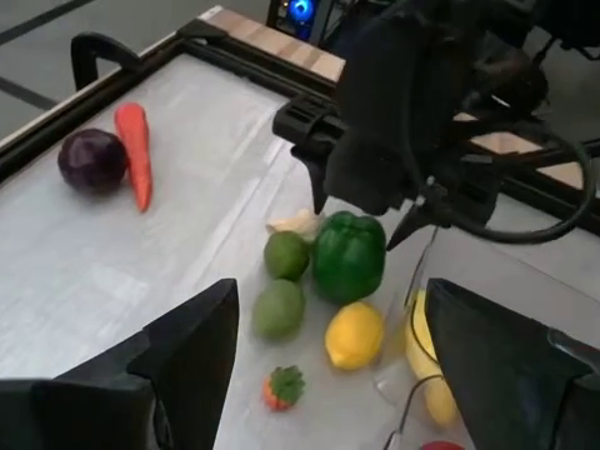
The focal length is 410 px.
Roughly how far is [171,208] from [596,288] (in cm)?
55.3

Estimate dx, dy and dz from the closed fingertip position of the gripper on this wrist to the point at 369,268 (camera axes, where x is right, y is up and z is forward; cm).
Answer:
(5.5, -2.0, 26.4)

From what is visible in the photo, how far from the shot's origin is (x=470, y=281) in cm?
48.6

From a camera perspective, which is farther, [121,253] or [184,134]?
[184,134]

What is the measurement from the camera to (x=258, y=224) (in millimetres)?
461

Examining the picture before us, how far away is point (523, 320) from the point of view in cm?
7.9

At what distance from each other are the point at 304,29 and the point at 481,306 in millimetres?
2206

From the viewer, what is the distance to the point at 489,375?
7.7 cm

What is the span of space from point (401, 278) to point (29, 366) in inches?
14.44

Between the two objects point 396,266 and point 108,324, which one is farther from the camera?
point 396,266

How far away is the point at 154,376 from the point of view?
5.9cm

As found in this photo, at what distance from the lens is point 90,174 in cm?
40.1

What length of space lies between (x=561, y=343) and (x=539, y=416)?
13 mm

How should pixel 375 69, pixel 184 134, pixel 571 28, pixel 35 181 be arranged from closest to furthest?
1. pixel 375 69
2. pixel 35 181
3. pixel 184 134
4. pixel 571 28

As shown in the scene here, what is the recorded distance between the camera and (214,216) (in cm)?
45.2

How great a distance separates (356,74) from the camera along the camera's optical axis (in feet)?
0.696

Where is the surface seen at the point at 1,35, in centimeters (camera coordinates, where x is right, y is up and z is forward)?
(-141.9, 90.1, 189.7)

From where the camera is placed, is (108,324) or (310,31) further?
(310,31)

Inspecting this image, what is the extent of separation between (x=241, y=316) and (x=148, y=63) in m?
0.406

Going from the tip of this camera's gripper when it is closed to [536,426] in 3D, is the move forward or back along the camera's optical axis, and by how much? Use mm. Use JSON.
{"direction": "back", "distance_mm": 45}

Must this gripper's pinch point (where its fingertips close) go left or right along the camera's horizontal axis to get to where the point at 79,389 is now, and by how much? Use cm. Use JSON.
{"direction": "left", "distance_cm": 3.2}

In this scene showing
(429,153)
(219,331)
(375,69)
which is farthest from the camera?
(429,153)

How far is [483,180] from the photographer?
0.288 meters

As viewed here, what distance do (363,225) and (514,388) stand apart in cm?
31.6

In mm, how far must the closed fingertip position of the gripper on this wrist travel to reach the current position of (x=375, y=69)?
142

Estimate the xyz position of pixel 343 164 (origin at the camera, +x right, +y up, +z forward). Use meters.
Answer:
(0.028, 0.040, 0.266)

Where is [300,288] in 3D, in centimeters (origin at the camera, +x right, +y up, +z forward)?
(0.0, -6.0, 38.3)
